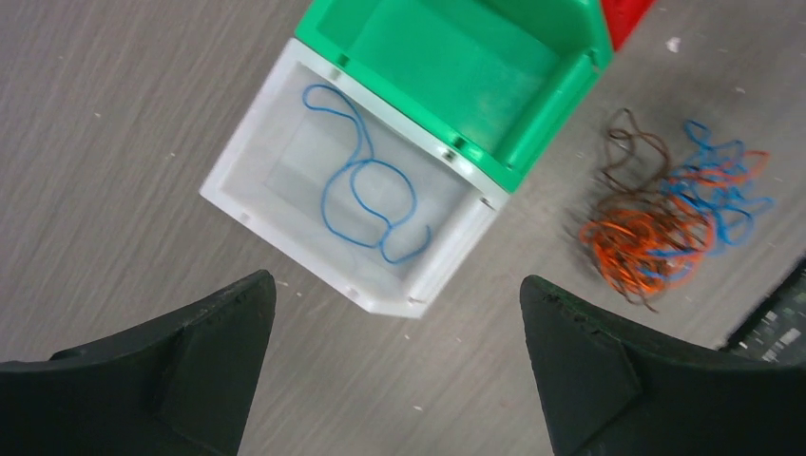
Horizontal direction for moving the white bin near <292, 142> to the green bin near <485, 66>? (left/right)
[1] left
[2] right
2
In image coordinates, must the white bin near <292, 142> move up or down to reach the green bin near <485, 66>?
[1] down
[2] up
2
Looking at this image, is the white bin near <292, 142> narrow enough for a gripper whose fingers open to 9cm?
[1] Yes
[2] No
2
